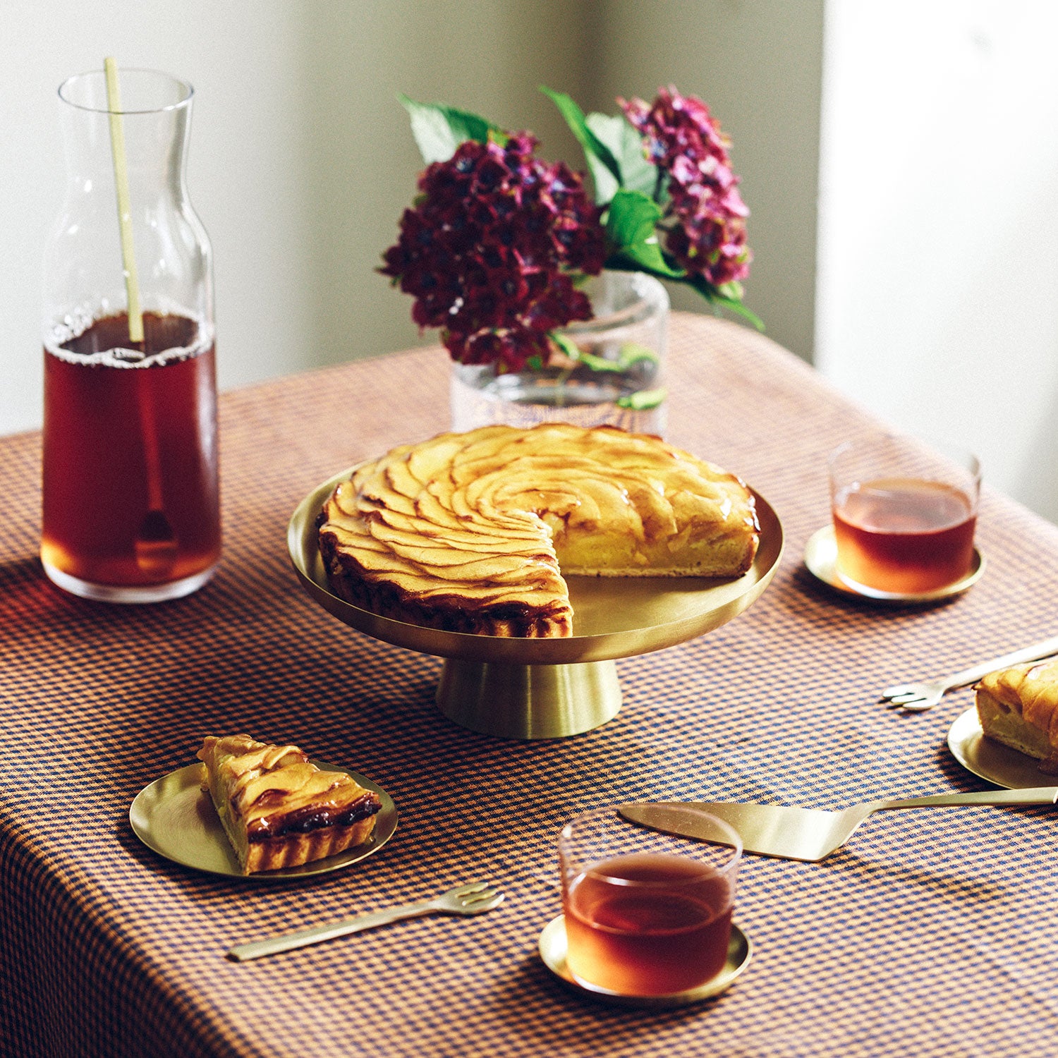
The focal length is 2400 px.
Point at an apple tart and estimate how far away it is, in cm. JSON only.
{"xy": [527, 525], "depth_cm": 119.0}
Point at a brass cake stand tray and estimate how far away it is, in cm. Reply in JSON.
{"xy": [549, 664], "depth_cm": 112.5}
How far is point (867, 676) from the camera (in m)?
1.246
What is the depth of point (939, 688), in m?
1.223
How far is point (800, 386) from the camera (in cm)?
158.6
